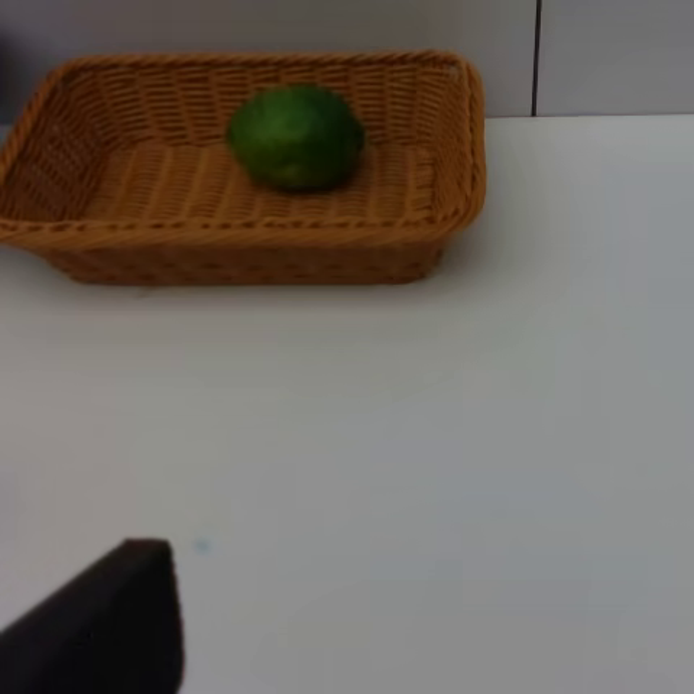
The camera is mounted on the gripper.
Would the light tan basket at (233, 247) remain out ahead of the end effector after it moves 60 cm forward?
No
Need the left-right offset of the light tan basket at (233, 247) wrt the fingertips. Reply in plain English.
For the fingers to line up with the light tan basket at (233, 247), the hand should shift 122 mm to the left.
